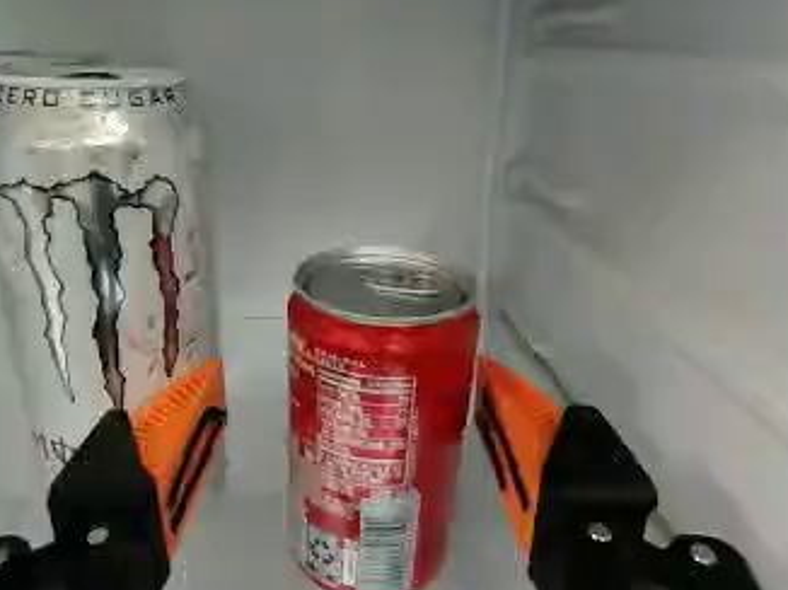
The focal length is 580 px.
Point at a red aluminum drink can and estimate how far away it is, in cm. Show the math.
Position in the image: (383, 317)
Edge pixels: (291, 424), (462, 424)
Size in the image = 462 - 291 = 171 px
True size ≈ 4.9 cm
Distance = focal length × true size / size in the image = 580 × 4.9 / 171 = 16.6 cm
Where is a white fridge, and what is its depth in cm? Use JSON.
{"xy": [743, 124], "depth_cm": 17.7}
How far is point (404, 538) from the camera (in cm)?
17.0
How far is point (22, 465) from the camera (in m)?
0.42
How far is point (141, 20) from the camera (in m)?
0.32
